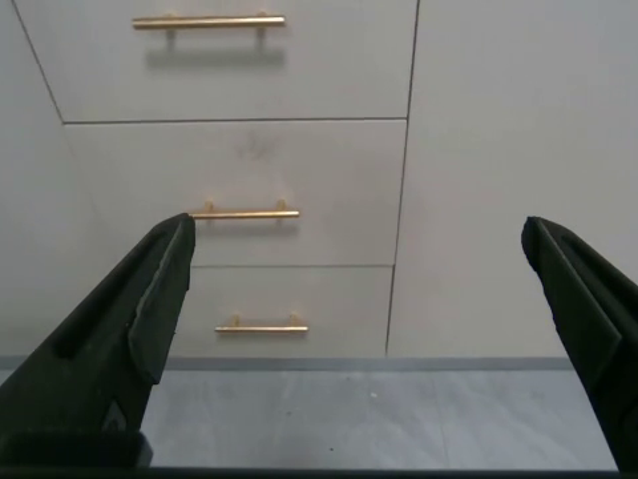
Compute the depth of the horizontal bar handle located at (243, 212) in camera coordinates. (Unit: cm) 58.1 cm
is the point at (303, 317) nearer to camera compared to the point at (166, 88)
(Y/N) N
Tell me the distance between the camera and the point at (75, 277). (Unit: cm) 68.1 cm
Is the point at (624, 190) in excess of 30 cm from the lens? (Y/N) Y
